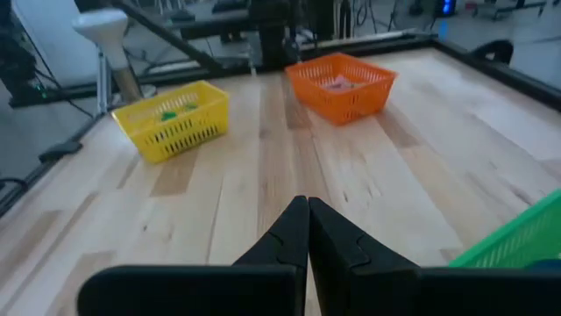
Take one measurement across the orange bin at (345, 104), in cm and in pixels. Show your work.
True size ≈ 17.5 cm
Edge pixels: (286, 69), (384, 105)
Size in pixels = √((384 - 286)² + (105 - 69)²) = 104 px
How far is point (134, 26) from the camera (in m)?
0.608
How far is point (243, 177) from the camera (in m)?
0.349
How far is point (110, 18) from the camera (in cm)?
50.6
